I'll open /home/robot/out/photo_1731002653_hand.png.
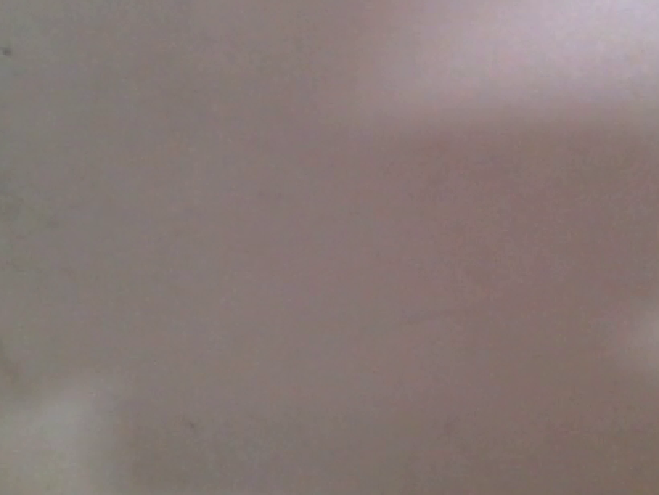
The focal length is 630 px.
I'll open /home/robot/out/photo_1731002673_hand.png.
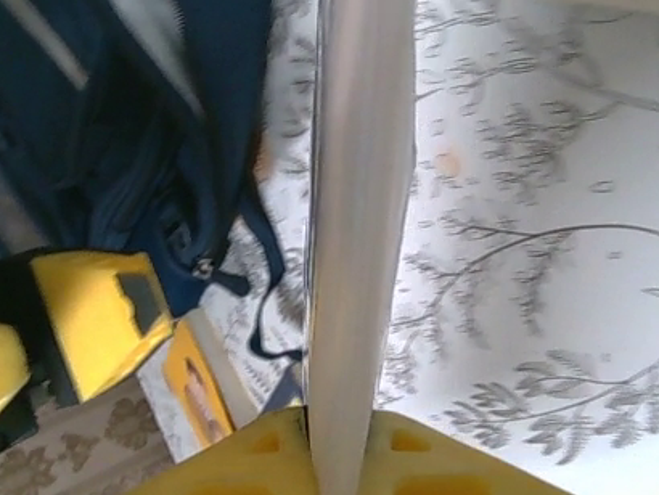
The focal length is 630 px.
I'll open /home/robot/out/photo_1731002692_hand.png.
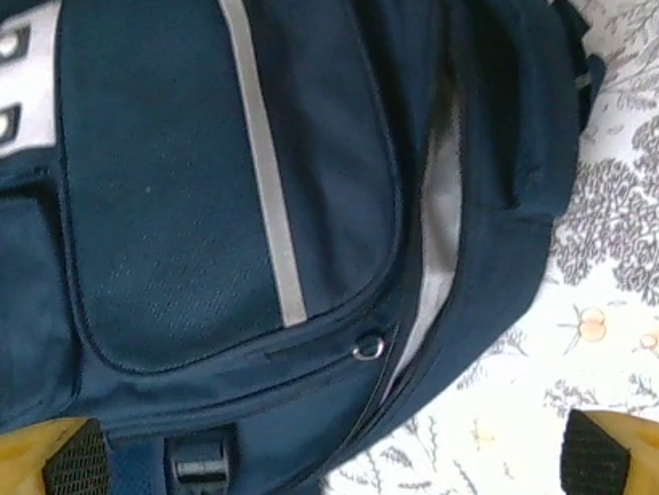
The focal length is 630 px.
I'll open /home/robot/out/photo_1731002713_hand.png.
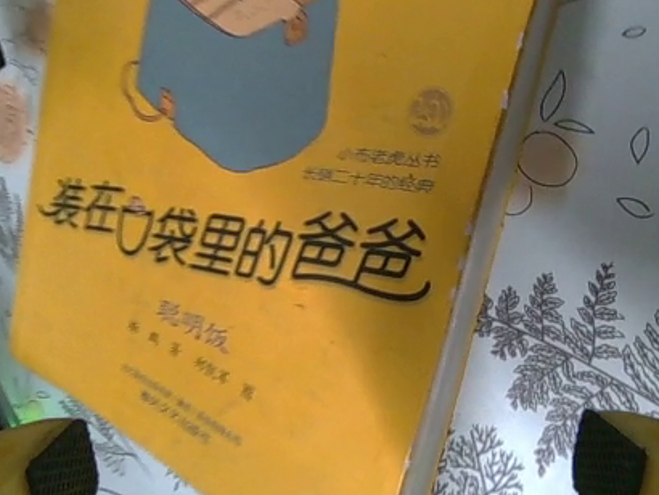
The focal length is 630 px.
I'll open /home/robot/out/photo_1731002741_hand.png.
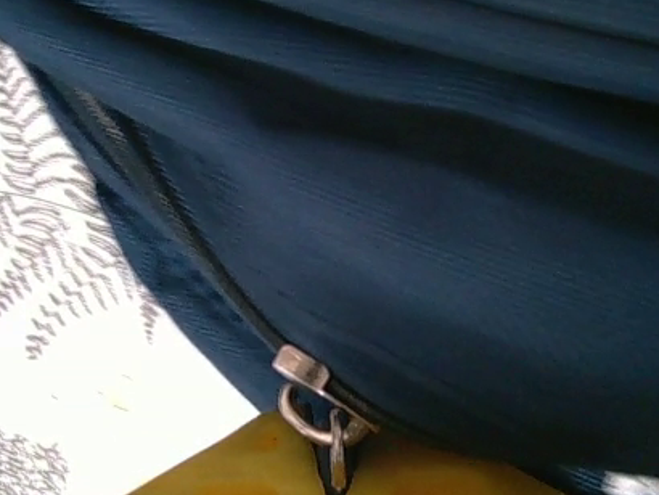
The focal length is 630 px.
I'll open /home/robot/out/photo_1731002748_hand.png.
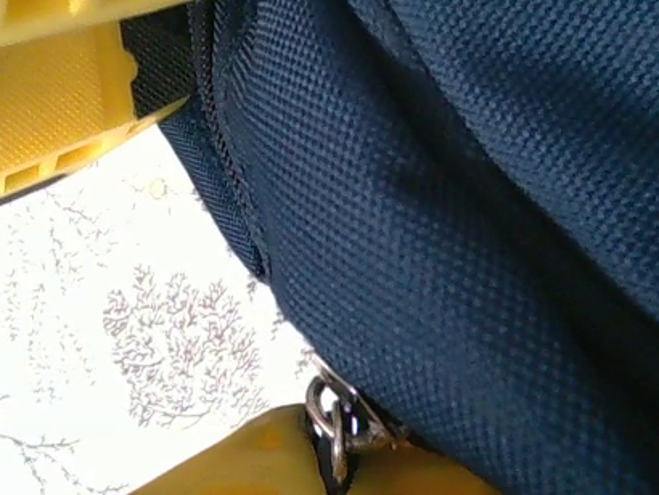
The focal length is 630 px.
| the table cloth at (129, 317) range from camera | 209 mm |
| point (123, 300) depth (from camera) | 210 mm |
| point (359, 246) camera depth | 75 mm |
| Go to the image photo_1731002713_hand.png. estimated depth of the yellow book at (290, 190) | 144 mm |
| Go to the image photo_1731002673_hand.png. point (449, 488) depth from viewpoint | 73 mm |
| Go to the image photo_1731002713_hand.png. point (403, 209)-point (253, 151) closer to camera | point (403, 209) |
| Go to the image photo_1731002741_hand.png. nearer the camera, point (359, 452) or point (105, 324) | point (359, 452) |
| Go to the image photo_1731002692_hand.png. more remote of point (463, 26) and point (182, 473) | point (182, 473) |
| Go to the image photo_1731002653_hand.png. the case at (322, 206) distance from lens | 50 mm |
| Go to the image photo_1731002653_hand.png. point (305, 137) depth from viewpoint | 48 mm |
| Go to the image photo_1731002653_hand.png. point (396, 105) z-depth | 47 mm |
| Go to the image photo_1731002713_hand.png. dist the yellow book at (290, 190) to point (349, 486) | 66 mm |
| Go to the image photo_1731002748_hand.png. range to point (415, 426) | 77 mm |
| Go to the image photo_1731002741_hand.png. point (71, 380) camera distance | 192 mm |
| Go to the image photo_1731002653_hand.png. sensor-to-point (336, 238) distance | 52 mm |
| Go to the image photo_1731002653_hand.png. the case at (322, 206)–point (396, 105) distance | 10 mm |
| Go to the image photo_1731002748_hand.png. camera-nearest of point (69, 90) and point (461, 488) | point (461, 488) |
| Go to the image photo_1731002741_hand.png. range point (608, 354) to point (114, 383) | 147 mm |
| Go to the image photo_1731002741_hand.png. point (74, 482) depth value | 192 mm |
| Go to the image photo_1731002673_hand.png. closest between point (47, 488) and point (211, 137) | point (211, 137) |
